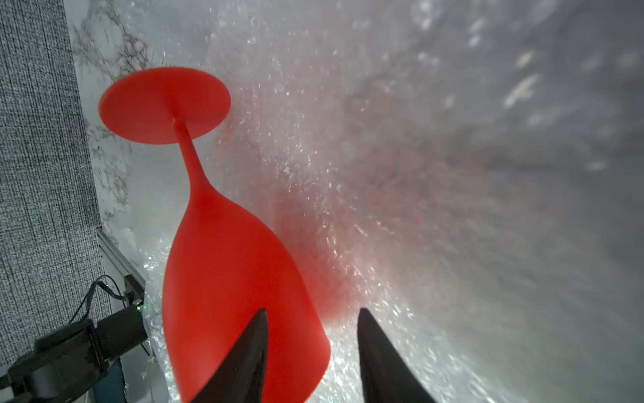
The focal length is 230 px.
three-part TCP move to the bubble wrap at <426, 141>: Right: 5.2 cm, then up: 6.2 cm, then forward: 4.5 cm
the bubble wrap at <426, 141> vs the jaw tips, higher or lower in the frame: Higher
